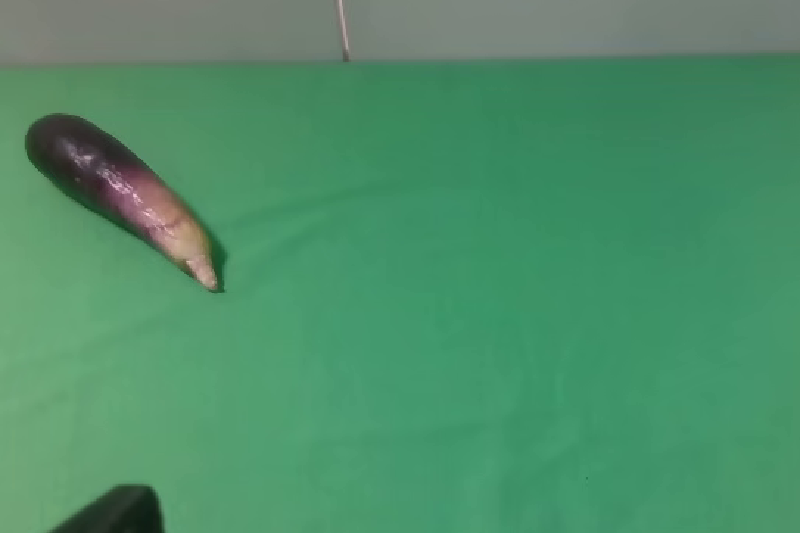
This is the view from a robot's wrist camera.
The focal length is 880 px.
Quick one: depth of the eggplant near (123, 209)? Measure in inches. 20.5 inches
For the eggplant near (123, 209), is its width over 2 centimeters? Yes
